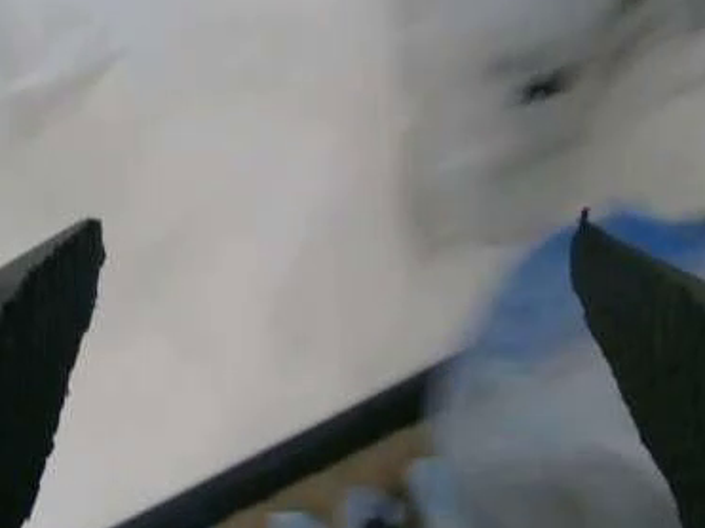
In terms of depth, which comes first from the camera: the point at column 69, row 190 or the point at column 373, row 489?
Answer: The point at column 69, row 190
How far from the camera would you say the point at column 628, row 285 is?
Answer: 11.4 centimetres
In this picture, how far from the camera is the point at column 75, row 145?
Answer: 30.7 centimetres
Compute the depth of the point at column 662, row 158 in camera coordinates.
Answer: 53.6 centimetres
